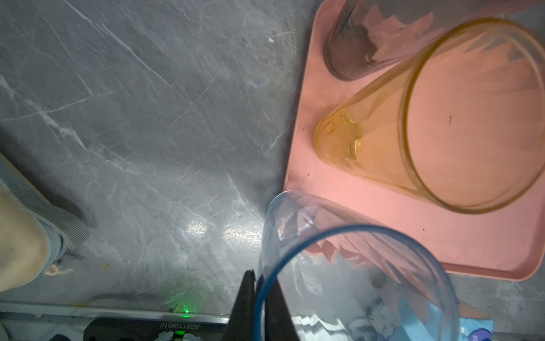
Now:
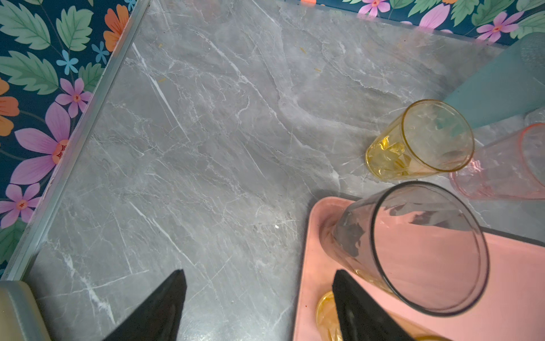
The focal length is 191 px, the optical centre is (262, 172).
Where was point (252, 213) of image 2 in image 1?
[238, 21]
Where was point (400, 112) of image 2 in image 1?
out of view
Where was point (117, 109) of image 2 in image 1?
out of view
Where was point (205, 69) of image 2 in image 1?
out of view
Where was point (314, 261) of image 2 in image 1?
[315, 82]
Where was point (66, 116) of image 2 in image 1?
out of view
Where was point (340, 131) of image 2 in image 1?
out of view
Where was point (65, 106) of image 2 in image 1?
out of view
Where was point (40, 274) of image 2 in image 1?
out of view
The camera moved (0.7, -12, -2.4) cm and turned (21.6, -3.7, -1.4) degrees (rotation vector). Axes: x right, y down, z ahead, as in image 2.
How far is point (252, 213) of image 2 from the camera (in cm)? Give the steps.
In image 1: (238, 21)
Lens distortion: small, but non-square pixels can throw off triangulation
Depth by eye ≈ 27.2 cm
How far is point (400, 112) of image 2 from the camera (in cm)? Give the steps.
In image 1: out of view, so can't triangulate
Depth by eye ≈ 32.7 cm
